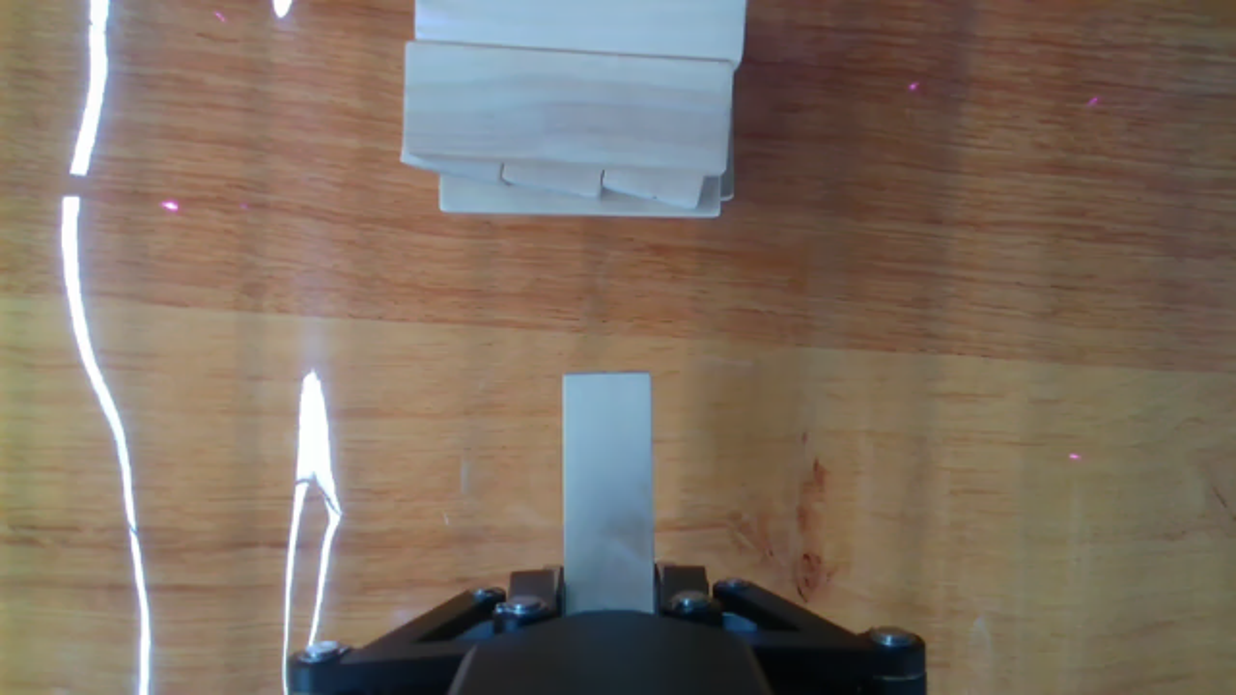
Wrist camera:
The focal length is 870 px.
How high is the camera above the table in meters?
It's 0.305 metres up.

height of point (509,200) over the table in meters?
It's 0.068 metres up.

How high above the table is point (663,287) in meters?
Its height is 0.000 metres.

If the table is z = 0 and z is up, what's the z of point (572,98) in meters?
It's 0.098 metres up.

